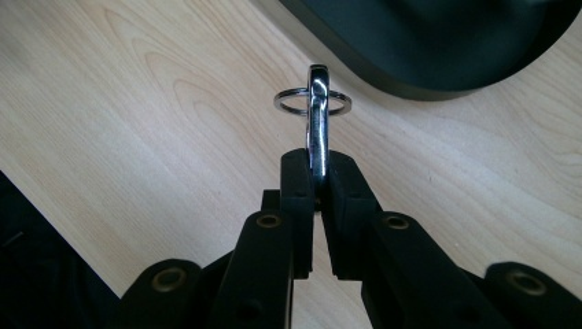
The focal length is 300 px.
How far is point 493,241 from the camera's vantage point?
0.644 feet

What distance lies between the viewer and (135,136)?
213mm

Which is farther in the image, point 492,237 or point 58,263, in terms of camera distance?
point 58,263

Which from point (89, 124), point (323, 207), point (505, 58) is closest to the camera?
point (323, 207)

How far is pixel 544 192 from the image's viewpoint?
0.639 ft

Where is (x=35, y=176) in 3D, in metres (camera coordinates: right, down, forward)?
(-0.188, 0.009, 0.218)

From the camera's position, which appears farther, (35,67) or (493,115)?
(35,67)

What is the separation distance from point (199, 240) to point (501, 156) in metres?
0.21

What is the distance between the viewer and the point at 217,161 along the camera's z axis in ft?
0.69

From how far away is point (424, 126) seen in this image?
20.0 centimetres

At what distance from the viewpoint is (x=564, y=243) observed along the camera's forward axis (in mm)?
194

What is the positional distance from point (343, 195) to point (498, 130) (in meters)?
0.18

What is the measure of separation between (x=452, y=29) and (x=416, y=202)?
11.9 cm

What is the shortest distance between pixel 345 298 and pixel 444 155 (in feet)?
0.38

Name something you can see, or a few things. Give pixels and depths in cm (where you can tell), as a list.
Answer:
- thin key ring [343, 104]
- shiny metal clasp [316, 124]: 8.6 cm

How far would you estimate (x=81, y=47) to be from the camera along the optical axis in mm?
218

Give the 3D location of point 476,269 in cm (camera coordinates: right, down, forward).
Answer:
(12.4, 7.0, 19.7)

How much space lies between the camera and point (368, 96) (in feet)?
0.67
